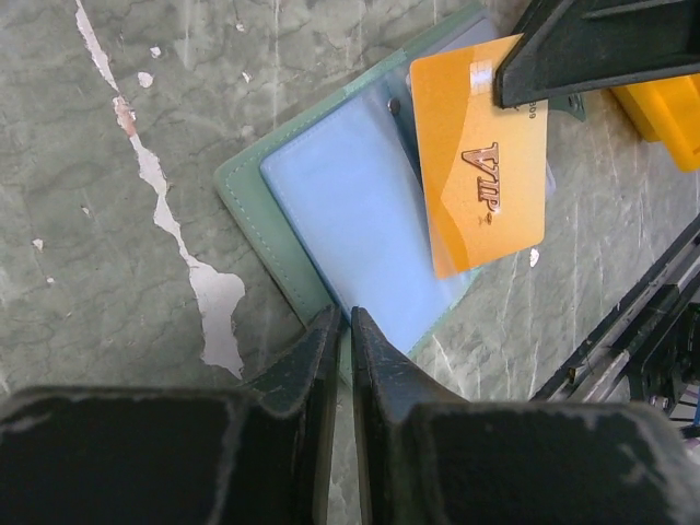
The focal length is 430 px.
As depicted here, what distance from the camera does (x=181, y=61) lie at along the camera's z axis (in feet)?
0.407

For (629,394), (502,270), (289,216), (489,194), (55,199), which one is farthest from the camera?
(629,394)

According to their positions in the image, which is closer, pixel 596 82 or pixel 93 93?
pixel 93 93

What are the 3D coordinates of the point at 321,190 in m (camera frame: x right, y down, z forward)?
(-0.009, -0.024, 0.140)

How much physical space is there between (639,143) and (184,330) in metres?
0.346

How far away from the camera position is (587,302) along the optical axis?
27.5 centimetres

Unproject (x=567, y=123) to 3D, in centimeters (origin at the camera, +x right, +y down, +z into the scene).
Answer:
(13.1, -8.5, 25.4)

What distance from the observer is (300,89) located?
0.147 m

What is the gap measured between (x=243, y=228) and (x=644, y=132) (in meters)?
0.316

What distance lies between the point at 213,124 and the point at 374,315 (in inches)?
3.33

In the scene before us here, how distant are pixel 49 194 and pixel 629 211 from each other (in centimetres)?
34.7

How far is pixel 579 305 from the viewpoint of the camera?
26.8 cm

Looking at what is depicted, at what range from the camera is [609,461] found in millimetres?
30

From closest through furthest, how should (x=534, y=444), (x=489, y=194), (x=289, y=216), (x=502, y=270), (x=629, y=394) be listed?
(x=534, y=444), (x=289, y=216), (x=489, y=194), (x=502, y=270), (x=629, y=394)

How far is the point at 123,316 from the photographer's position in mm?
117

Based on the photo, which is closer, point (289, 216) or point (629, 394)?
point (289, 216)

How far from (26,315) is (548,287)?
24.0 centimetres

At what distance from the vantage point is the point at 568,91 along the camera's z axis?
5.91 inches

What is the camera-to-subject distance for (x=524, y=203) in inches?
6.85

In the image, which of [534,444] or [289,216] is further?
[289,216]

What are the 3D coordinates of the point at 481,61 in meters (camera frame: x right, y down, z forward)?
(0.045, -0.069, 0.145)

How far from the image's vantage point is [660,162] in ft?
1.128
